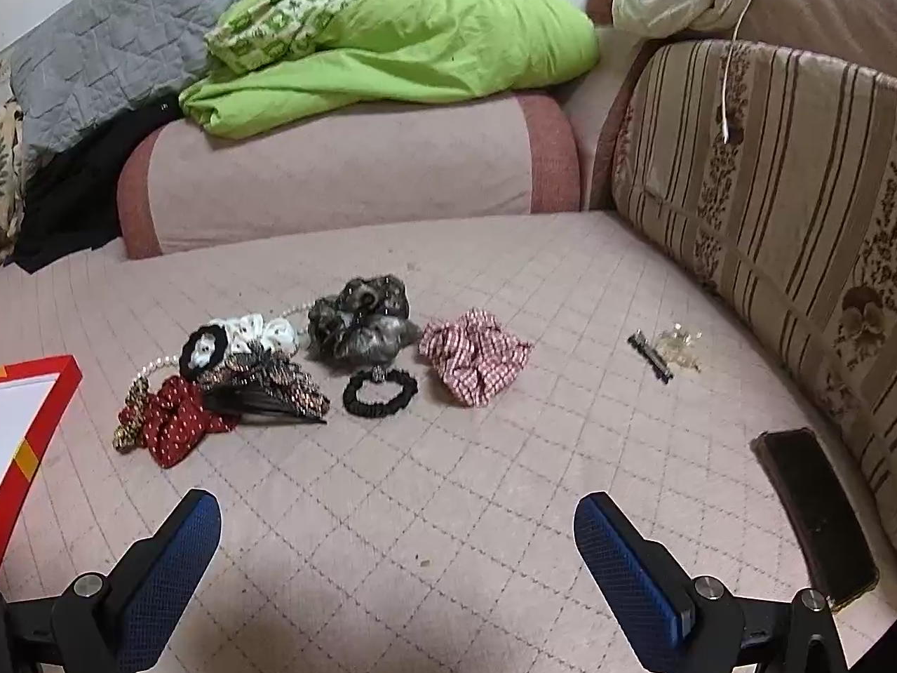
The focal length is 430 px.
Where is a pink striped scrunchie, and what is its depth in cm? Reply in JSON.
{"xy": [476, 358], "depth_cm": 32.6}
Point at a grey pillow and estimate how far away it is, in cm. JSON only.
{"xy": [125, 44], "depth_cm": 51.7}
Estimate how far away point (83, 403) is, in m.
0.344
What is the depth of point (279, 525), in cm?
25.3
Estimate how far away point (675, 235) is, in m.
0.479
